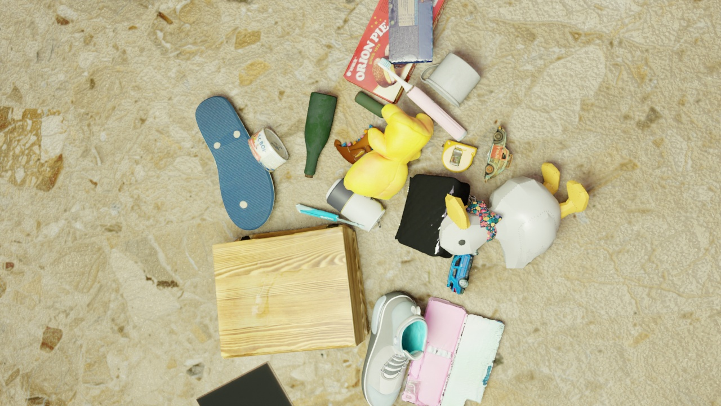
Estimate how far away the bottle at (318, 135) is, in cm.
106.3
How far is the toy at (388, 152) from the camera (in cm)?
99.4
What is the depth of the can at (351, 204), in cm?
105.5
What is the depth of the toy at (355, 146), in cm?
105.7
